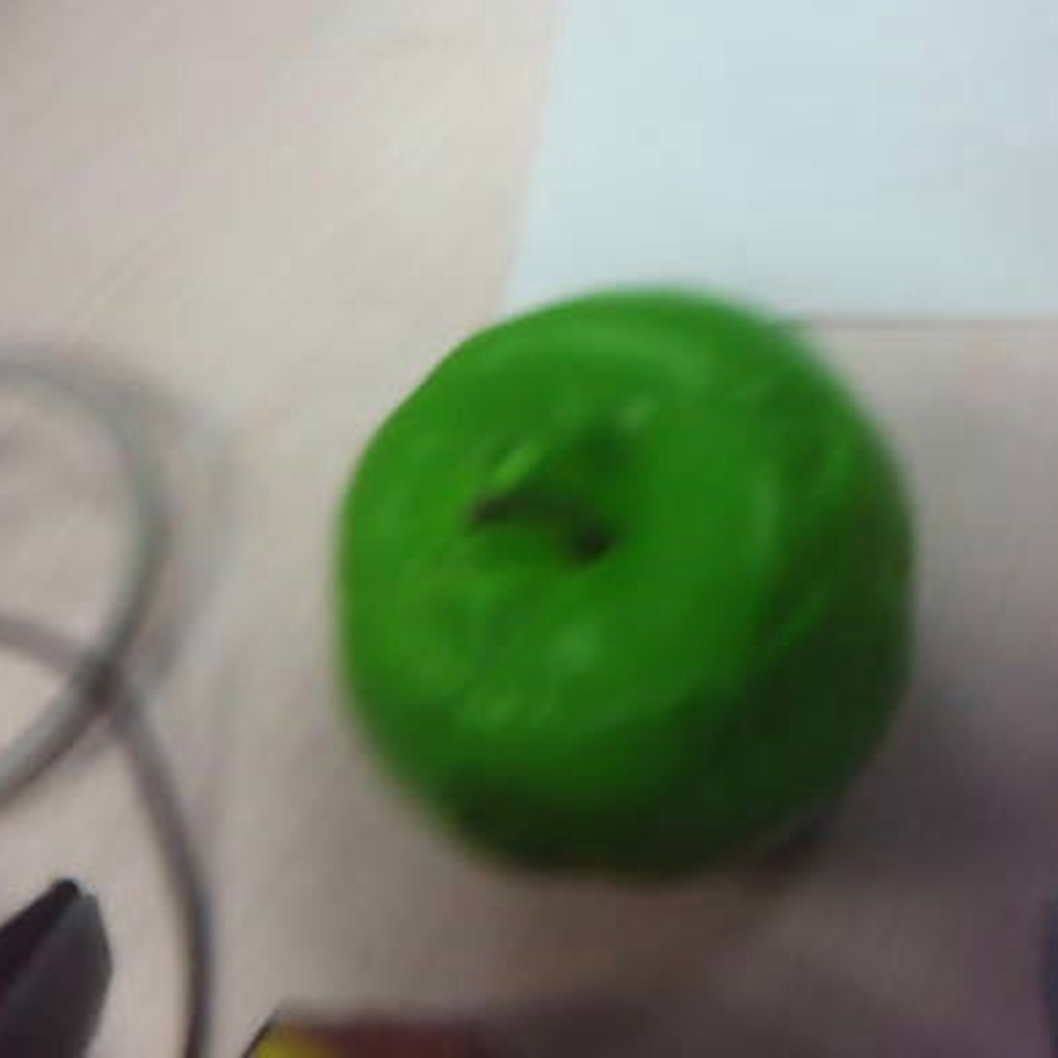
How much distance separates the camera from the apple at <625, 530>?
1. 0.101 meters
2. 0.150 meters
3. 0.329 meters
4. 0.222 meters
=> 2.
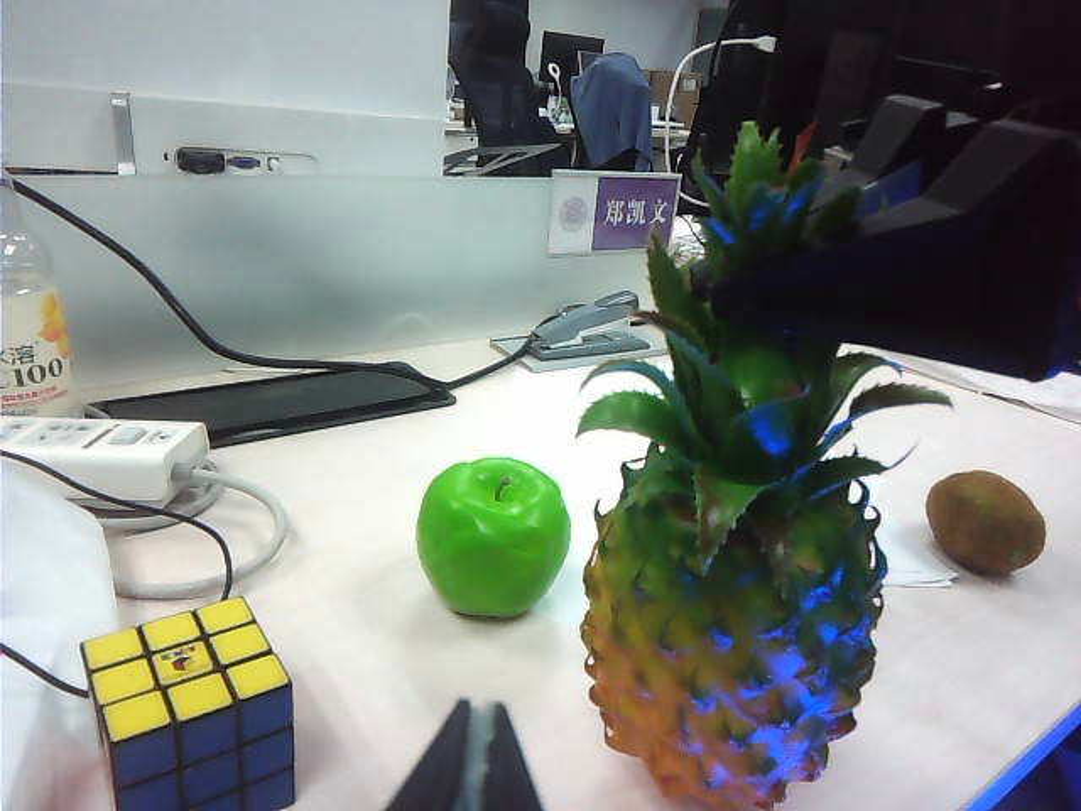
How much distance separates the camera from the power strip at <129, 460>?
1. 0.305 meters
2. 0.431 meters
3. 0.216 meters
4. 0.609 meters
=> 2.
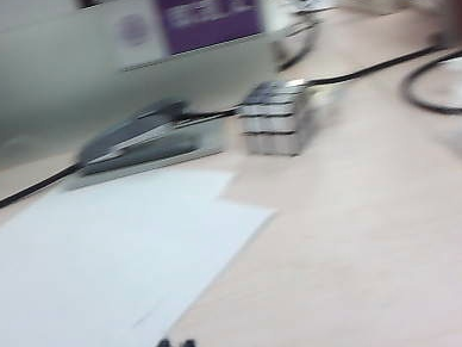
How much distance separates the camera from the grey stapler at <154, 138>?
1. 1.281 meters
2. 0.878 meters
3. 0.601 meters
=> 3.
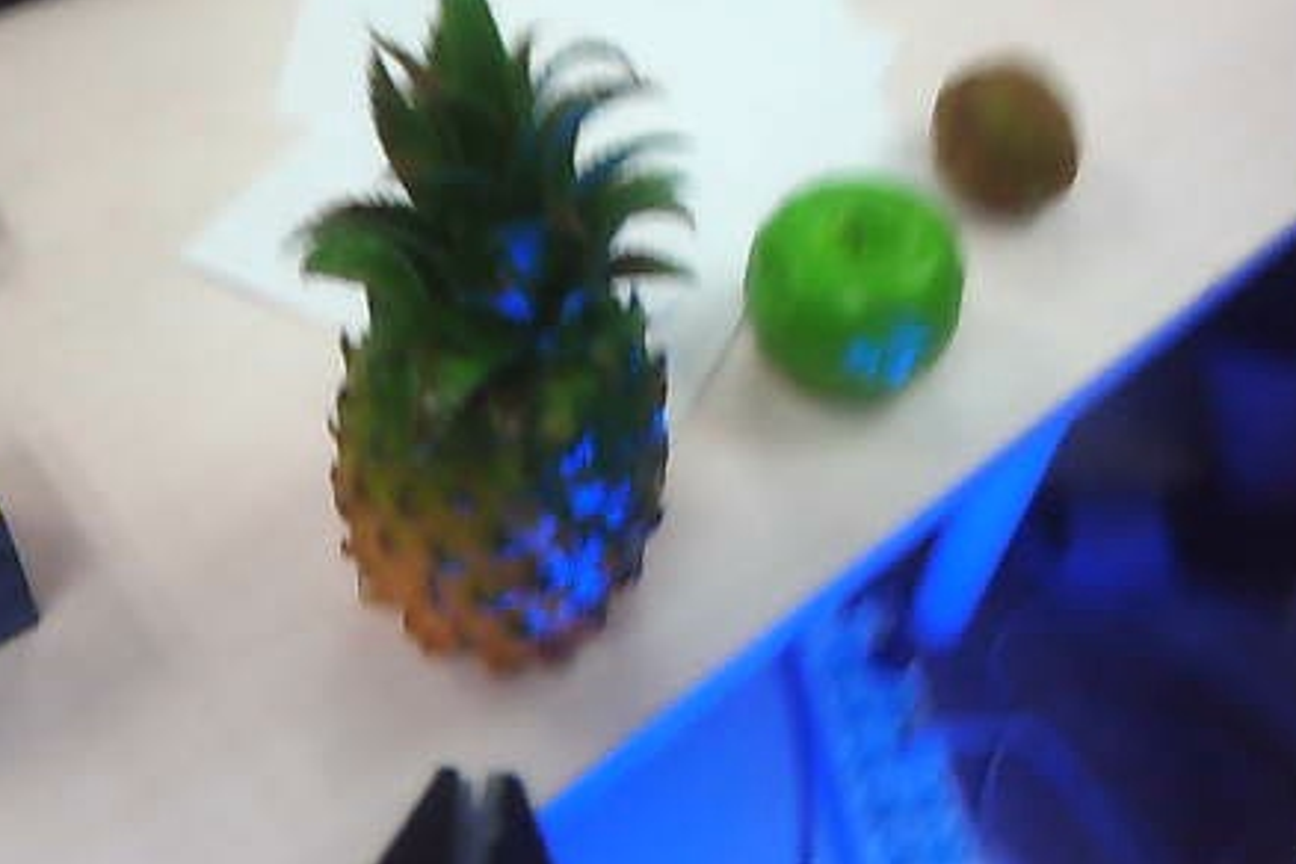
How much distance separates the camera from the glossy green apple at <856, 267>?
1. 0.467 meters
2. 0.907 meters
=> 1.
